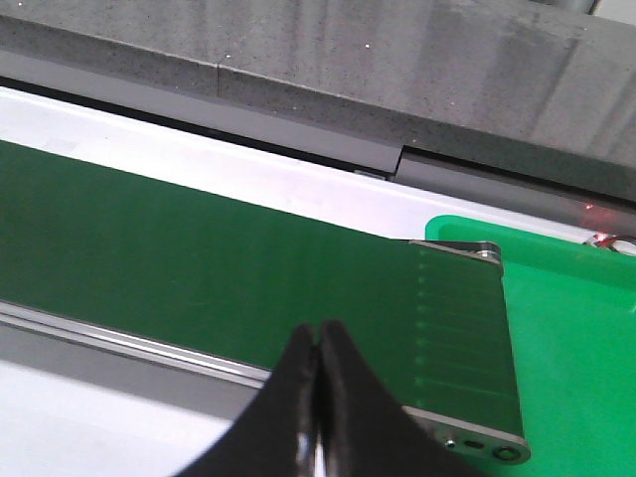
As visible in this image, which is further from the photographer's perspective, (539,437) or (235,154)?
(235,154)

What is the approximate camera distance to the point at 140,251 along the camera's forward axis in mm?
348

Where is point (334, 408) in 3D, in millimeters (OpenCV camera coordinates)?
(3, 29, 79)

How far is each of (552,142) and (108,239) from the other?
44.6 centimetres

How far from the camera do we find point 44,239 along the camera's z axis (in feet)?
1.118

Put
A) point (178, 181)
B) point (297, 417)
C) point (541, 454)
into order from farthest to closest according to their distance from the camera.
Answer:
point (178, 181)
point (541, 454)
point (297, 417)

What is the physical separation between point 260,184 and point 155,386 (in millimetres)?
255

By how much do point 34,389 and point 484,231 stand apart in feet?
1.338

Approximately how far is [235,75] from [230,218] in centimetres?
21.0

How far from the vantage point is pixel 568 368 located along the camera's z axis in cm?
41.5

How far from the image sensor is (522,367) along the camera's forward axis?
40.8cm

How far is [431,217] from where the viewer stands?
54.5 cm

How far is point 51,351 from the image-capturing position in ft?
1.125

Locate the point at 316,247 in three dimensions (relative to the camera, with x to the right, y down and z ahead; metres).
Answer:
(0.001, 0.016, 0.380)

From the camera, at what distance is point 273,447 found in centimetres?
6.6

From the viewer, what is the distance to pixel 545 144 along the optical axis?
51.9cm

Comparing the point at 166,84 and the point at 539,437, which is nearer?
the point at 539,437

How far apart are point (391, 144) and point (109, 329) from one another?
1.213 ft

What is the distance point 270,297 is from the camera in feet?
1.104

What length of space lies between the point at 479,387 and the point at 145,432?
21.6 centimetres

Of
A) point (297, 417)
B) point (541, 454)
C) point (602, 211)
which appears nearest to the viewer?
point (297, 417)

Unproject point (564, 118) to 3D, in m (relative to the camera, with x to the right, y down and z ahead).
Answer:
(0.292, -0.126, 0.576)

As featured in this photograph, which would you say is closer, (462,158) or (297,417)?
(297,417)
